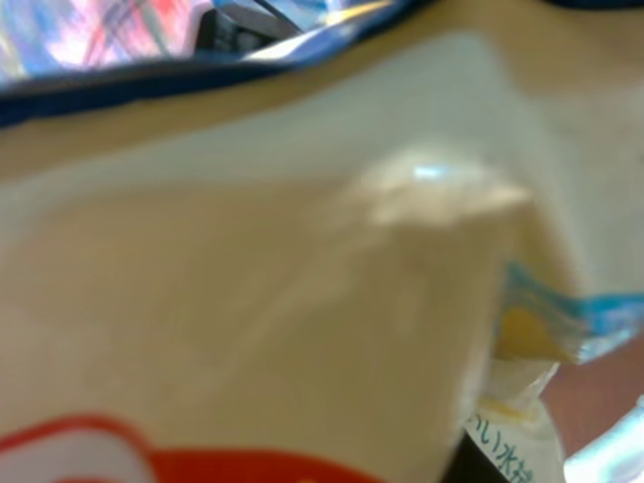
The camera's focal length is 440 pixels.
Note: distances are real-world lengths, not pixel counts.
pixel (633,425) distance from pixel (596,372) ... 0.047 m
pixel (252,39) depth estimate ... 0.315 m
depth of pixel (633,425) ... 0.273 m
pixel (256,38) camera depth ... 0.315 m
pixel (596,372) depth ... 0.313 m
